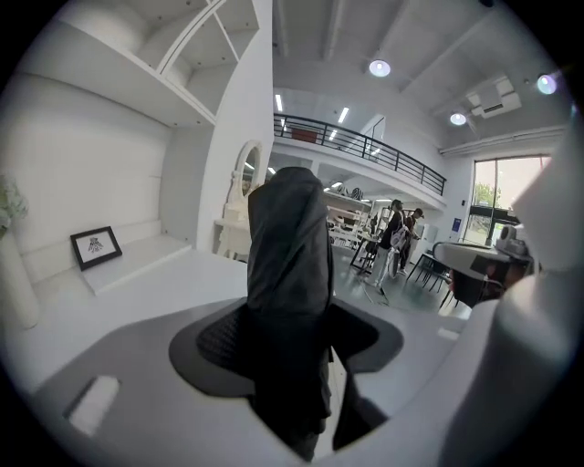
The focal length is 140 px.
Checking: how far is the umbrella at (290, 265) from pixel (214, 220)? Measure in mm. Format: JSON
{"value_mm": 1148}
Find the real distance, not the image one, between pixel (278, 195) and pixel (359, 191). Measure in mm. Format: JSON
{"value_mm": 4853}
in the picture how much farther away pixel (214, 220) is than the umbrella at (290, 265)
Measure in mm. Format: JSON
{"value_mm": 968}
